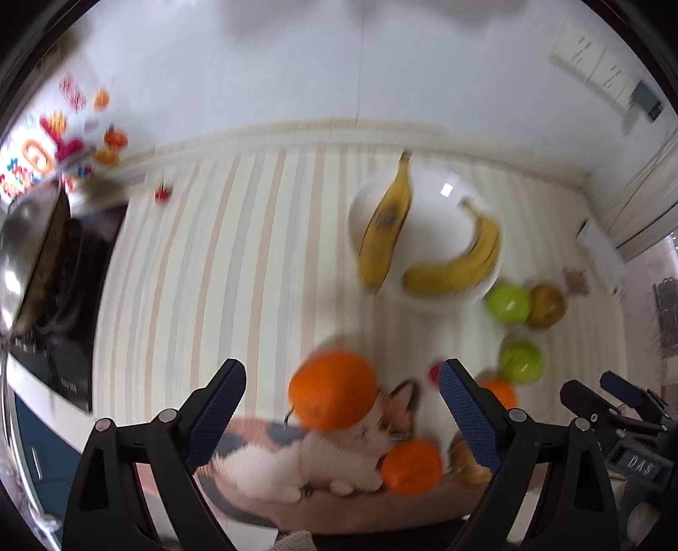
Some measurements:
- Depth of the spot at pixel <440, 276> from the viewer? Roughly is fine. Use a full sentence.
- In this image, the depth of the spot at pixel <440, 276> is roughly 11 inches.
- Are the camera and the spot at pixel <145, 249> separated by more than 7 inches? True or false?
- True.
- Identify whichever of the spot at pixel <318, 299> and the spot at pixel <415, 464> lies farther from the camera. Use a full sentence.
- As for the spot at pixel <318, 299> and the spot at pixel <415, 464>, the farther away is the spot at pixel <318, 299>.
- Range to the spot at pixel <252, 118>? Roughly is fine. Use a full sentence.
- The camera sees the spot at pixel <252, 118> at a depth of 13 inches.
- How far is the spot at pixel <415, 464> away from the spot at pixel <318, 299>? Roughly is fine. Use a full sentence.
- A string stretched from the spot at pixel <415, 464> to the spot at pixel <318, 299> would measure 8 inches.
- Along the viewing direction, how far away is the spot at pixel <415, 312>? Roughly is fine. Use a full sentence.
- The spot at pixel <415, 312> has a depth from the camera of 12 inches.
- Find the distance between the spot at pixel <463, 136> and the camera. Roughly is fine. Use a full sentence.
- The spot at pixel <463, 136> lies at roughly 14 inches from the camera.
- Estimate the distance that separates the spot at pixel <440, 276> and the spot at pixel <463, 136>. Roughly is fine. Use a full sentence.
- A straight line from the spot at pixel <440, 276> to the spot at pixel <463, 136> would be 11 inches long.
